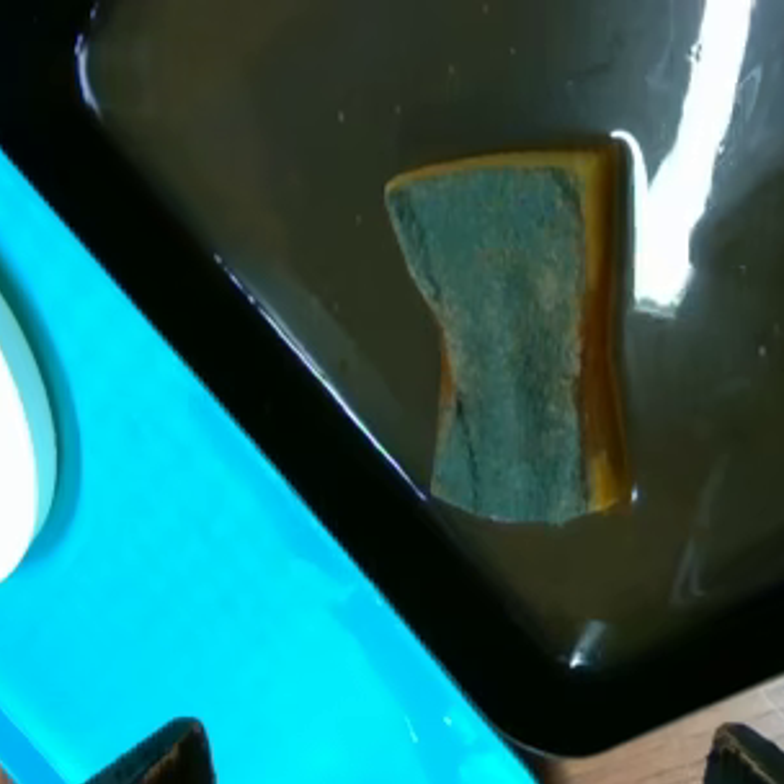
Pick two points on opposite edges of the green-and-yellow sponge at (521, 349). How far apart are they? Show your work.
True size ≈ 9.5 cm
Edge pixels: (499, 153), (542, 522)
Size in pixels = sqrt((542 - 499)^2 + (522 - 153)^2) = 371 px
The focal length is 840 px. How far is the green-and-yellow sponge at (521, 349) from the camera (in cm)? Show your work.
Distance = focal length * true size / size in pixels = 840 * 9.5 / 371 = 21.5 cm
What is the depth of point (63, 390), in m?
0.328
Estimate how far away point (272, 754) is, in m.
0.368
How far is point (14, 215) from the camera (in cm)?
30.1
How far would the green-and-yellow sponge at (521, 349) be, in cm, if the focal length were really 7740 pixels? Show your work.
Distance = focal length * true size / size in pixels = 7740 * 9.5 / 371 = 198.2 cm
